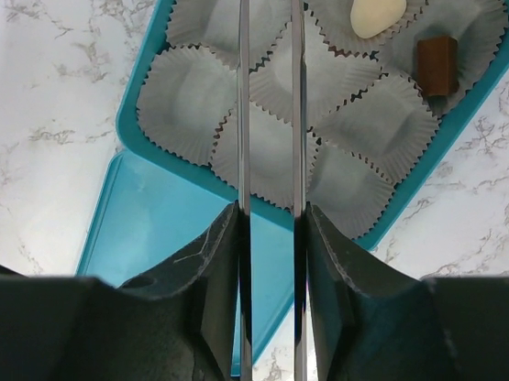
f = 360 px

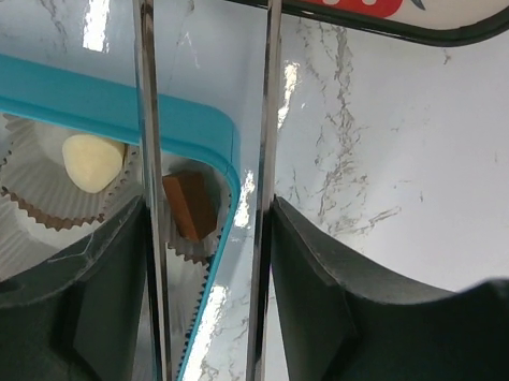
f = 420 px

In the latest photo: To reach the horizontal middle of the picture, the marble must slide left.
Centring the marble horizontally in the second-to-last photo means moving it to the right.
